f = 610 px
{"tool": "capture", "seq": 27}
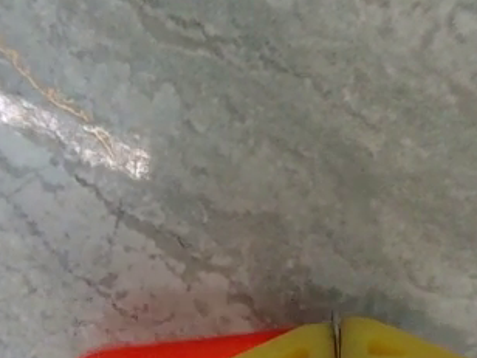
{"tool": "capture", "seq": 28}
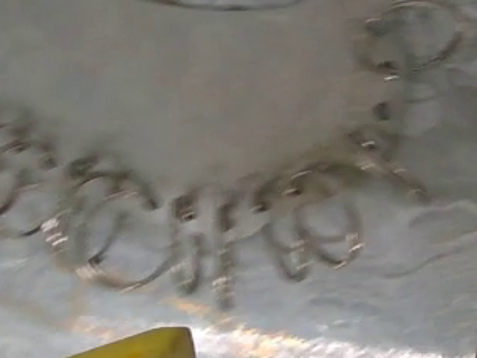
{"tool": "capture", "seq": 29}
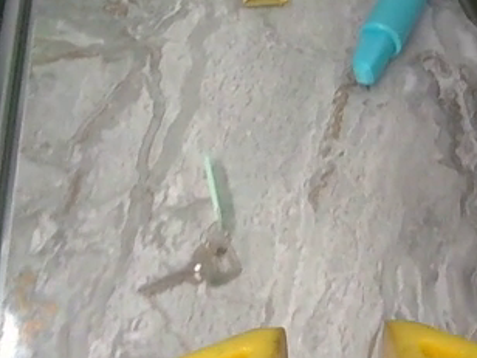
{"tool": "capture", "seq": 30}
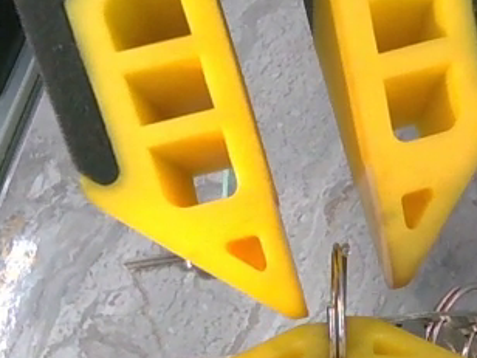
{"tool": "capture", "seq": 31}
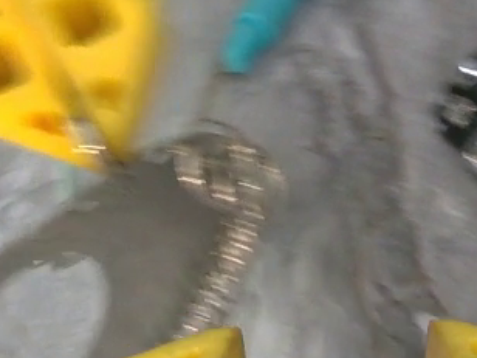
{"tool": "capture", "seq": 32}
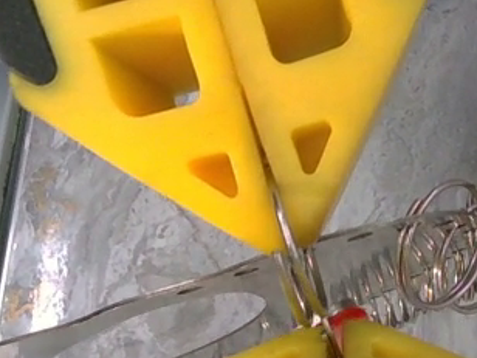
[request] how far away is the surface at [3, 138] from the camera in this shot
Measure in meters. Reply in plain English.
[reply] Looks like 0.311 m.
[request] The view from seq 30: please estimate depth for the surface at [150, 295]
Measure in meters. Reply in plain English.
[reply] 0.303 m, roughly.
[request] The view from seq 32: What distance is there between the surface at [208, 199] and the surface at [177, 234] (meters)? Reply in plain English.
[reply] It comes to 0.209 m.
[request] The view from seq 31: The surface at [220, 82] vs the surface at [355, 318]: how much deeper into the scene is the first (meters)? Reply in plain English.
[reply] Around 0.088 m deeper.
